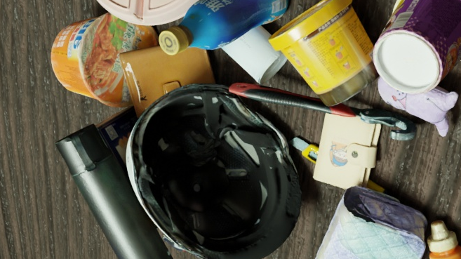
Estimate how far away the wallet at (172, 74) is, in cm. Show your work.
Edges: (125, 82), (209, 60)
Actual span across the line of sight ≈ 13.4 cm
Span in the image = √((209 − 125)² + (82 − 60)²) = 87 px
Focal length ≈ 640 px
Distance = focal length × actual span ÷ span in the image = 640 × 13.4 ÷ 87 = 98.6 cm
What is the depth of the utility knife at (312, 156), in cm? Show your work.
Edges: (294, 137), (382, 193)
Actual span across the line of sight ≈ 15.4 cm
Span in the image = √((382 − 294)² + (193 − 137)²) = 104 px
Distance = focal length × actual span ÷ span in the image = 640 × 15.4 ÷ 104 = 94.8 cm
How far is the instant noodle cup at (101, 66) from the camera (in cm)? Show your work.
Edges: (51, 62), (129, 93)
Actual span across the line of sight ≈ 13.5 cm
Span in the image = √((129 − 51)² + (93 − 62)²) = 84 px
Distance = focal length × actual span ÷ span in the image = 640 × 13.5 ÷ 84 = 102.9 cm
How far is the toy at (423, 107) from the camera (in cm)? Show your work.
Edges: (377, 81), (456, 104)
Actual span across the line of sight ≈ 10.4 cm
Span in the image = √((456 − 377)² + (104 − 81)²) = 82 px
Distance = focal length × actual span ÷ span in the image = 640 × 10.4 ÷ 82 = 81.2 cm
